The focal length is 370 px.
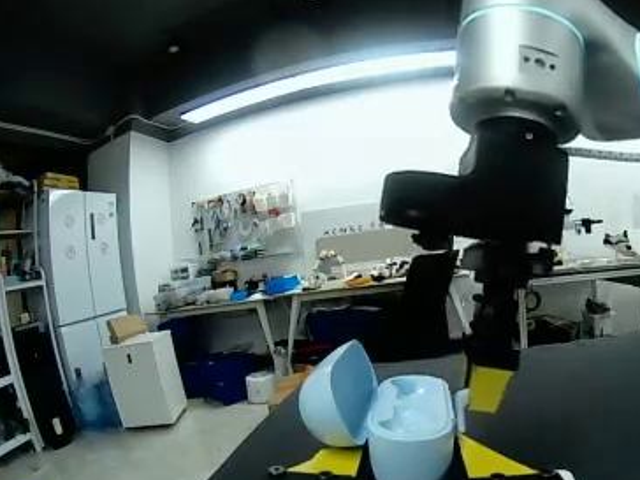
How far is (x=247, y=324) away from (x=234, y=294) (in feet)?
1.117

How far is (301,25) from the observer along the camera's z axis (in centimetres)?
291.7

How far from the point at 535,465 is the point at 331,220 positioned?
3.011 m

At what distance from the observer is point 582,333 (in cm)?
226.6

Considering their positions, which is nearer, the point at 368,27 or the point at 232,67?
the point at 368,27

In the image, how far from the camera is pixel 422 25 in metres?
2.611

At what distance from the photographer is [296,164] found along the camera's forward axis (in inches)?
132.80

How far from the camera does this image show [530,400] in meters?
0.359

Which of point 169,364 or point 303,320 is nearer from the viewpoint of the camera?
point 169,364

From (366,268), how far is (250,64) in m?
2.119

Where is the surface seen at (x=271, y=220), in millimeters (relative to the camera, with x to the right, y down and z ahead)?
(-444, -180, 3372)

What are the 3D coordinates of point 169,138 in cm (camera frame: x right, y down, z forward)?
(-174.5, -117.4, 387.3)

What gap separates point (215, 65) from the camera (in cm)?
317.1

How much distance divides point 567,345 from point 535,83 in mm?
527

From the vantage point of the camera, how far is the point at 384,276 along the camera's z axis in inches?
104.88

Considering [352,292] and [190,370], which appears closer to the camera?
[352,292]

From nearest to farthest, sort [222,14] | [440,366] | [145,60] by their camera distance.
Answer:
[440,366] → [222,14] → [145,60]

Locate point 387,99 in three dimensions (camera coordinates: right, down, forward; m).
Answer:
(0.542, -1.281, 3.154)

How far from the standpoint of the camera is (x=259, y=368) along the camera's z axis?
112.12 inches

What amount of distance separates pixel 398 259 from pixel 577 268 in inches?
55.37

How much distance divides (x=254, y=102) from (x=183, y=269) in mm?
1687

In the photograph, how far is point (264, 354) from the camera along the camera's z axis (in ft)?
10.225

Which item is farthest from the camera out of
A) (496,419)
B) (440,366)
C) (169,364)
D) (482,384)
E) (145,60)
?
(145,60)
